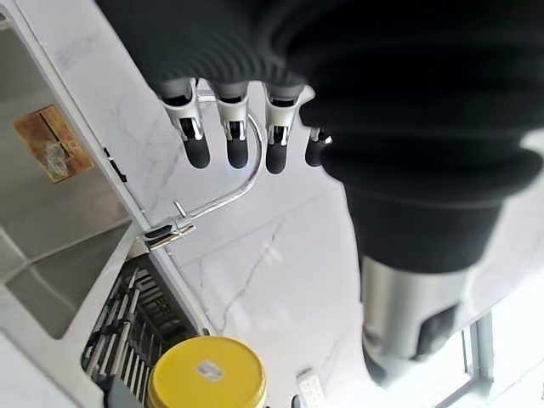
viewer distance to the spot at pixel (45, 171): 475 millimetres
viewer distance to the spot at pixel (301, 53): 62 millimetres
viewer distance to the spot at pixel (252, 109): 658 millimetres
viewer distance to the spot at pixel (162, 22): 65 millimetres
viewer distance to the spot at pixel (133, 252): 504 millimetres
